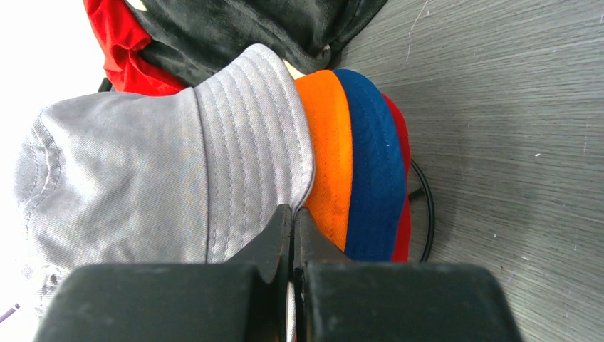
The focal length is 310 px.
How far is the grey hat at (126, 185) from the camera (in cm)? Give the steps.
Actual span ~ 12.8 cm
Endpoints: (21, 216), (308, 132)
Apparent span = sqrt((308 - 21)**2 + (216 - 132)**2) = 299 px
Distance from the camera = focal length * actual span / apparent span = 310 * 12.8 / 299 = 13.3 cm
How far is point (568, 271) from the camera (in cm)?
16.8
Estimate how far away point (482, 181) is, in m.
0.22
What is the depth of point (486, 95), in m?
0.22
